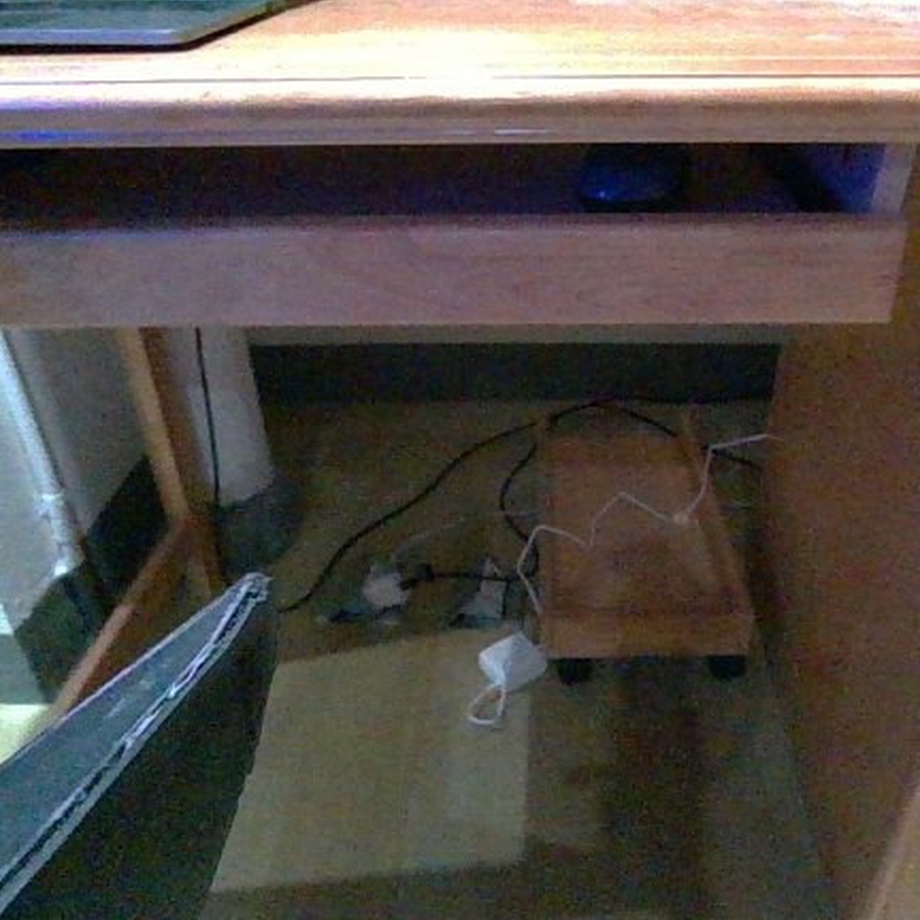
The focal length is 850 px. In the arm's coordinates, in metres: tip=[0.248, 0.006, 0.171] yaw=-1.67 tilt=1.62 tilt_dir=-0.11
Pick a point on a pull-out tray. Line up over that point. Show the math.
Pull-out tray: at (378, 271)
Spot straight below the gripper: (612, 609)
Error right in the image ≈ -0.084 m
Error up in the image ≈ 0.284 m
Image right, in the arm's axes = (cos(yaw), sin(yaw)) = (cos(-1.67), sin(-1.67)) = (-0.099, -0.995)
Image up, in the arm's axes = (-sin(yaw), cos(yaw)) = (0.995, -0.099)
Move = error right * image right + error up * image up = -0.084 * (-0.099, -0.995) + 0.284 * (0.995, -0.099) = (0.291, 0.055) m
Target = tip + move = (0.248, 0.006) + (0.291, 0.055) = (0.539, 0.061) m
Length of the move = sqrt(0.291^2 + 0.055^2) = 0.296 m
Lined up to begin with (within 0.02 m)? 0.296 >= 0.02, so no
